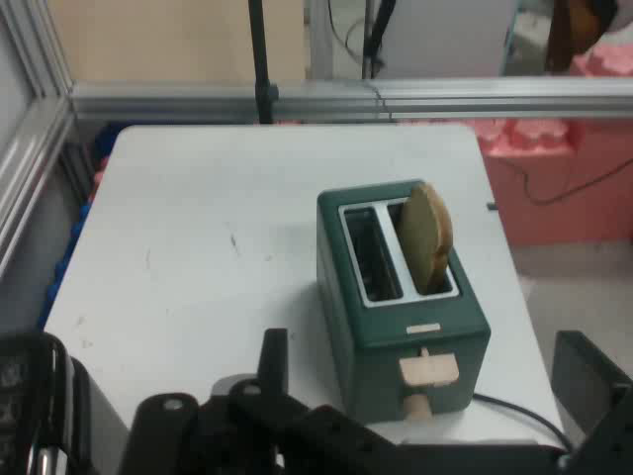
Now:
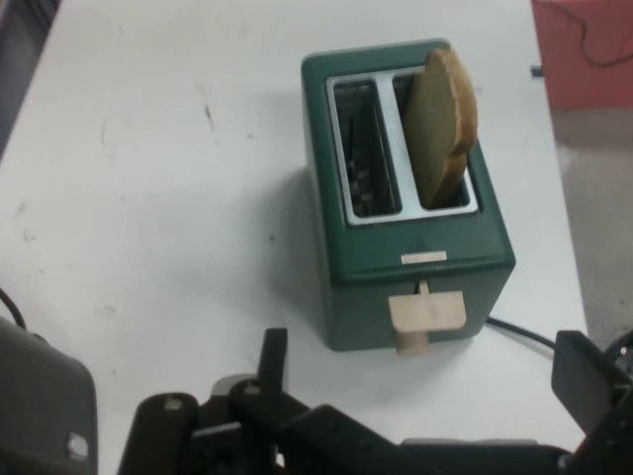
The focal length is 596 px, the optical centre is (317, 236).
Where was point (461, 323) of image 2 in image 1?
[455, 376]
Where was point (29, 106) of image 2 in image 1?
[84, 241]
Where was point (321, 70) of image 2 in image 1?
[335, 201]
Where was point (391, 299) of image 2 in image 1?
[401, 361]
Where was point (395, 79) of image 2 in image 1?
[388, 206]
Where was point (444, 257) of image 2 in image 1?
[438, 328]
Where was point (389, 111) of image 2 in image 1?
[386, 228]
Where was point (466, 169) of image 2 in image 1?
[447, 266]
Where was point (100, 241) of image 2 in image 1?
[149, 346]
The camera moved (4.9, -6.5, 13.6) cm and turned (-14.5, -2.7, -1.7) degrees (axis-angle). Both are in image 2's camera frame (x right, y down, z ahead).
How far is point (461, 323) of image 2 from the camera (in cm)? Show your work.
Match in image 1: (455, 376)
Lens distortion: small
With the camera's turn undone = (455, 376) rotated by (14.5, 2.7, 1.7) degrees = (479, 228)
Shift in y = 228 - 323 = -95 px
Pixels from centre = 228 - 236 = -8 px
Depth = (focal length * move down - pixels from centre * move ahead) / shift = (596 * (-6.5) - (-8) * 13.6) / (-95) = (-3874 - (-108.8)) / (-95) = -3765.2 / (-95) = 39.6 cm
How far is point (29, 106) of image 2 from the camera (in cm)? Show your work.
Match in image 1: (84, 241)
Lens distortion: small
With the camera's turn undone = (84, 241) rotated by (14.5, 2.7, 1.7) degrees = (111, 82)
Shift in x = 111 - 29 = 82 px
Pixels from centre = 111 - 317 = -206 px
Depth = (focal length * move right - pixels from centre * move ahead) / shift = (596 * 4.9 - (-206) * 13.6) / 82 = (2920.4 - (-2801.6)) / 82 = 5722 / 82 = 69.8 cm
